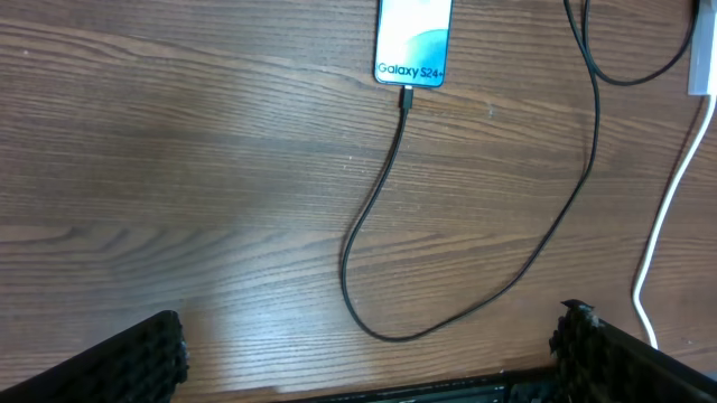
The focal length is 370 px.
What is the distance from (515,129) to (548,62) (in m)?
0.08

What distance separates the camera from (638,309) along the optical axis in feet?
1.85

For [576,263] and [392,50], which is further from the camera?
[576,263]

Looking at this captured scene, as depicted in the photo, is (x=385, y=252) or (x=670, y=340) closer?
(x=385, y=252)

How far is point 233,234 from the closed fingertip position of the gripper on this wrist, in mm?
288

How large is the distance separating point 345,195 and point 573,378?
30.4cm

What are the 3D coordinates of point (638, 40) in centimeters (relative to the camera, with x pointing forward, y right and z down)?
(44.8, 34.7, -20.1)

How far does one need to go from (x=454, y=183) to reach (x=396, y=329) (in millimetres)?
190

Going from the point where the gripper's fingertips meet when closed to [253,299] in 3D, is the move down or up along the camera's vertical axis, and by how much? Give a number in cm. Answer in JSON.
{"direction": "down", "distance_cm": 6.8}

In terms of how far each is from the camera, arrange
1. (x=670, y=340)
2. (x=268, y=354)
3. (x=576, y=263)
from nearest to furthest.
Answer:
(x=268, y=354)
(x=576, y=263)
(x=670, y=340)

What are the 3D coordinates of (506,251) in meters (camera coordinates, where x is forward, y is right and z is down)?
(0.463, 0.188, 0.063)

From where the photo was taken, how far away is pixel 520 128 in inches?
16.75

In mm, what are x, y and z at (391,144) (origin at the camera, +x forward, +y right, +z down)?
(383, 34, -60)

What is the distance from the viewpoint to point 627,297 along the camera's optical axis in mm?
558

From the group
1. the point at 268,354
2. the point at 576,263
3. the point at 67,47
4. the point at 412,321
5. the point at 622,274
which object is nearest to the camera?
the point at 67,47

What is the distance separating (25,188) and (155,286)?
0.430 feet

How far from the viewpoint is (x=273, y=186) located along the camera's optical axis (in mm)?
356

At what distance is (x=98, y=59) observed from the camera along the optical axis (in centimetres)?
29.0

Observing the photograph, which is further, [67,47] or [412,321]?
[412,321]

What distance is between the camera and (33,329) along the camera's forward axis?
1.063ft

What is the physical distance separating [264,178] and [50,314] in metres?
0.23

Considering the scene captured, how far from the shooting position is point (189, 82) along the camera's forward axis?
0.31 m

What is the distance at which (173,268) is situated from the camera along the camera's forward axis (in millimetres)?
347

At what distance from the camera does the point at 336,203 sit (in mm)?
380

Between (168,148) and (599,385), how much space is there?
1.113 feet

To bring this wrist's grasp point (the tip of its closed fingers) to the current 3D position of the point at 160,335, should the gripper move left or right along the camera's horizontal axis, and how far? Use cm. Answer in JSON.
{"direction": "left", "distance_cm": 4.4}

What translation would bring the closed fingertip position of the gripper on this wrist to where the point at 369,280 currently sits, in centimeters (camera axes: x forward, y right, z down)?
(31.8, 1.2, 5.5)
